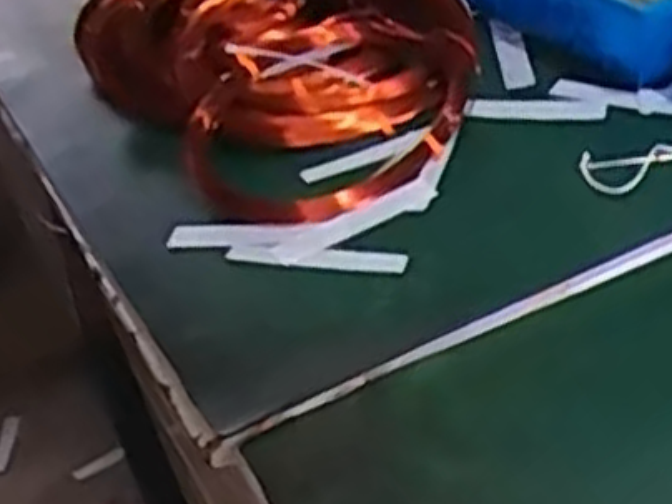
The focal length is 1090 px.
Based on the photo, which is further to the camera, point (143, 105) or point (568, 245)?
point (143, 105)

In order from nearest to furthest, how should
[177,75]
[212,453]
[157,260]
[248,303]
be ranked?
[212,453] < [248,303] < [157,260] < [177,75]

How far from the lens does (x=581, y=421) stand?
526 millimetres

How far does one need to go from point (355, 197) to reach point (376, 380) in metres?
0.167

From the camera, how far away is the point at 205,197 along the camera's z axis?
72.1 cm

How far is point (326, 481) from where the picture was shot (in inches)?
20.71

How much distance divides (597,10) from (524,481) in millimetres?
392

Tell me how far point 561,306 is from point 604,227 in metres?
0.071

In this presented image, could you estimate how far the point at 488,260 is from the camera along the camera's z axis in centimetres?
61.8

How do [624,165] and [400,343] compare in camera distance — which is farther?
[624,165]

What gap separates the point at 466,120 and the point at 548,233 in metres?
0.142

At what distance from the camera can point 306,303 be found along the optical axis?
0.614 meters

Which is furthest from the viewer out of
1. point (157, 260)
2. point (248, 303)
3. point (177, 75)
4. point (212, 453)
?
point (177, 75)

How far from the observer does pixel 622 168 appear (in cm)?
67.9

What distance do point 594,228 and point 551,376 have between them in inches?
4.83

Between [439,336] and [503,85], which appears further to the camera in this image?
[503,85]

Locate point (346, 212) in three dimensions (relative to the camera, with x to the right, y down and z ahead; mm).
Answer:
(8, -25, 693)

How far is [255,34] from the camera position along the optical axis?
2.860 ft

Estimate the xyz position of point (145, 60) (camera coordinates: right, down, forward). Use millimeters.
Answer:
(-137, -137, 828)

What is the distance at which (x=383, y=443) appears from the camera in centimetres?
53.4

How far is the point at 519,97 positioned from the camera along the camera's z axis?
0.769 metres

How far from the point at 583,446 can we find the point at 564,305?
10.9cm

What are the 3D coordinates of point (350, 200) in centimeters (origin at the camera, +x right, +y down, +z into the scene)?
(1.0, -3.2, 69.9)
